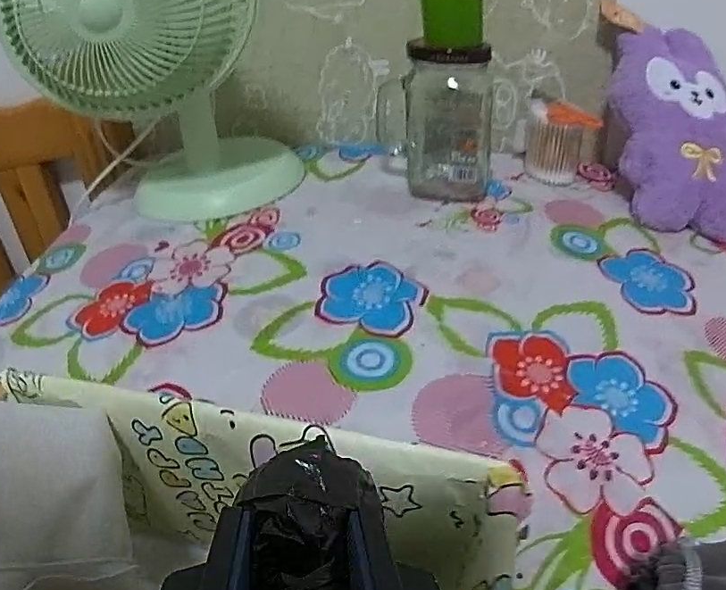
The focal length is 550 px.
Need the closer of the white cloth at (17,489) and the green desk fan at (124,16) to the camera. The white cloth.
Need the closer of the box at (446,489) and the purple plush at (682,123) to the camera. The box.
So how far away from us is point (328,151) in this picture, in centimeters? 59.9 centimeters.
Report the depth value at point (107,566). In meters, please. 0.131 meters.
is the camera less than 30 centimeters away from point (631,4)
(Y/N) N.
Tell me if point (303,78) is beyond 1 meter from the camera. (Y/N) N.
